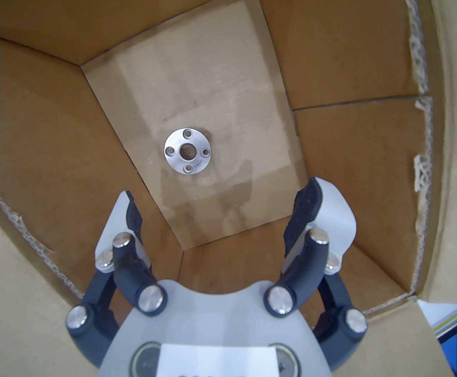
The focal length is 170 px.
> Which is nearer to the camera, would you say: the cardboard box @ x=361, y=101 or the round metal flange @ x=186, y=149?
The cardboard box
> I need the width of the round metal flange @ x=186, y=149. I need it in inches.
2.2 inches
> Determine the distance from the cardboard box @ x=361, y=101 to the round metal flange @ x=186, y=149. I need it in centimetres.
17.1 centimetres
